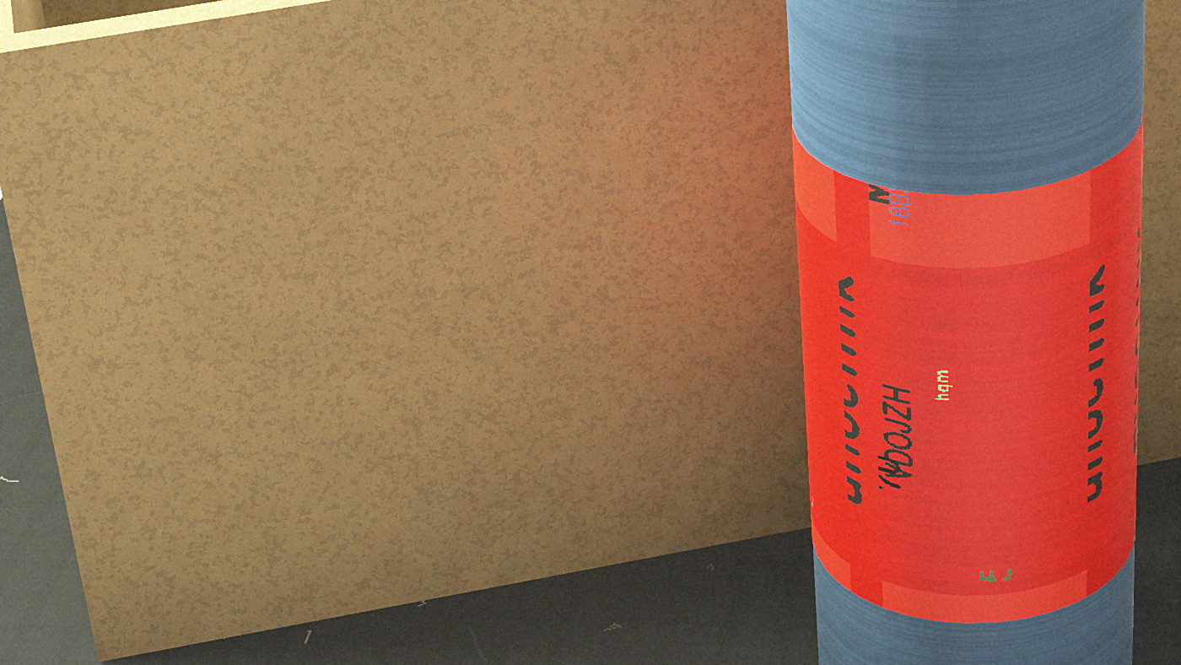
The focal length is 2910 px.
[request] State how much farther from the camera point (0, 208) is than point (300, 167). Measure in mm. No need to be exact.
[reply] 277
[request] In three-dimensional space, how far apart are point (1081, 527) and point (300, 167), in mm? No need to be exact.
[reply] 199
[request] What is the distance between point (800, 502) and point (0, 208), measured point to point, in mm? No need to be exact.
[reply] 331
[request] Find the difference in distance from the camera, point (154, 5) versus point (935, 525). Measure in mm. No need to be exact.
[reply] 320
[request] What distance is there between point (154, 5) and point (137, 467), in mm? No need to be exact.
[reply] 292
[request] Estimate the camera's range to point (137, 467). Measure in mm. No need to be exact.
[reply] 714
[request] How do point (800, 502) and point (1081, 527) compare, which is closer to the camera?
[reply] point (1081, 527)
